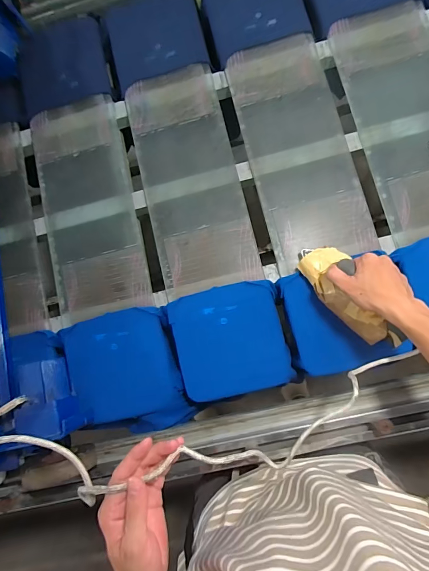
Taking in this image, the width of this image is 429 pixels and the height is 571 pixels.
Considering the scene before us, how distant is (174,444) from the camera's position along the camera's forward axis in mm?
370

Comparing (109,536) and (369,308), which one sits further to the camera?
(369,308)

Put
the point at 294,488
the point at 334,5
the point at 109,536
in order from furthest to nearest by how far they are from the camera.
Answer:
1. the point at 334,5
2. the point at 294,488
3. the point at 109,536

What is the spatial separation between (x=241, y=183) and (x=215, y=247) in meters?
0.146

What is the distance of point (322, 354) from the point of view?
63.3 cm

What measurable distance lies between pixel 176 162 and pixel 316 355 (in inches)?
19.09

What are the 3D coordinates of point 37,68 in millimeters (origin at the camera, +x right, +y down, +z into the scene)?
(-416, -512, 791)

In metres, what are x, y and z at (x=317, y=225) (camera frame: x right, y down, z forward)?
(0.205, -0.119, 0.671)

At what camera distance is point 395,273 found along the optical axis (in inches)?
20.06

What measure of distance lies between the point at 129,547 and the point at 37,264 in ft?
1.958

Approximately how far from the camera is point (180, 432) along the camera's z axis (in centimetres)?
64.0

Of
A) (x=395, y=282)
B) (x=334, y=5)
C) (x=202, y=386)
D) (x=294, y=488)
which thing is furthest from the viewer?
(x=334, y=5)

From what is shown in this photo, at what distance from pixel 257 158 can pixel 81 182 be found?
387 mm

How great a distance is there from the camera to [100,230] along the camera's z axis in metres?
0.718

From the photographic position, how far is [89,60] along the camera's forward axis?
0.787m

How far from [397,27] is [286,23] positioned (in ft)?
0.756

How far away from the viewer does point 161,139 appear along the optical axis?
727 millimetres

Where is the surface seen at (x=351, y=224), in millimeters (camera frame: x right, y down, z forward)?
(270, -121, 662)

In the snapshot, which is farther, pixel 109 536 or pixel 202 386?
pixel 202 386

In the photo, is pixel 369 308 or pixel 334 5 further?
pixel 334 5

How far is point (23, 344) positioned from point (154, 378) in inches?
10.97

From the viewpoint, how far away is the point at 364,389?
2.046 feet

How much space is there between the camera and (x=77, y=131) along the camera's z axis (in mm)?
752
